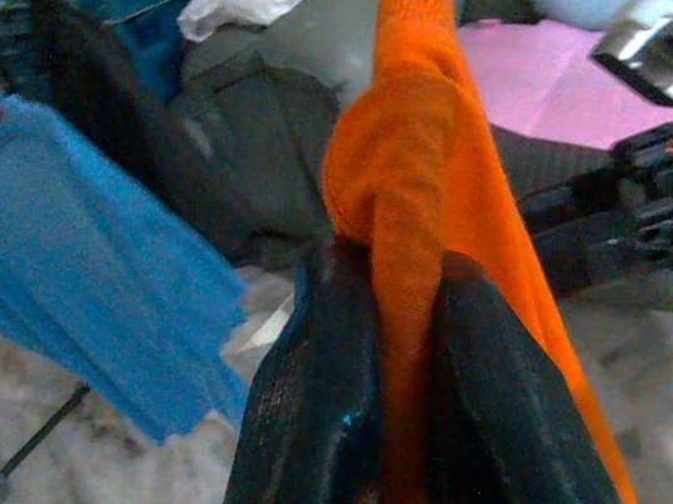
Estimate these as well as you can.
At what distance from the camera does the surface at x=419, y=429 appear?
Answer:
About 69 mm.
I wonder if the orange shirt @ x=420, y=148 is further away from the camera than the surface at x=183, y=342. Answer yes or no.
Answer:
No.
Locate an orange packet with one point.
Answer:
Orange packet not found.
